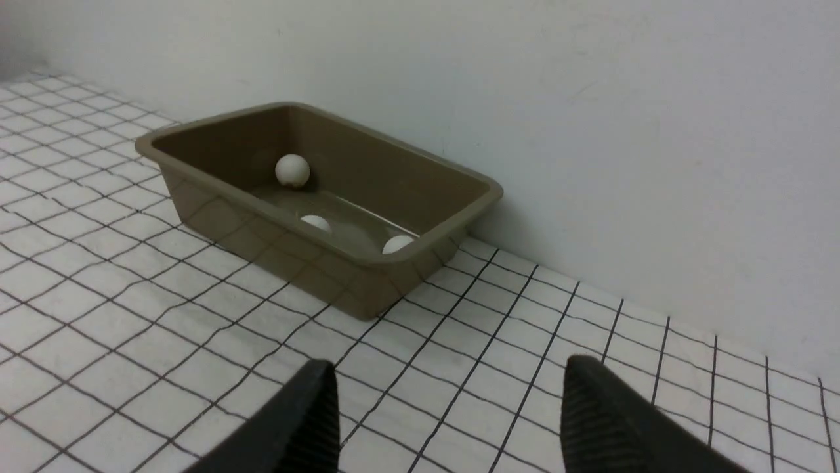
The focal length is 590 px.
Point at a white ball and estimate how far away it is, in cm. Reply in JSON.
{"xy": [293, 166], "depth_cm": 69.3}
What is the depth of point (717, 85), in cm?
51.4
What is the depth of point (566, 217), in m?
0.626
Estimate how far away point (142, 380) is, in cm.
43.6
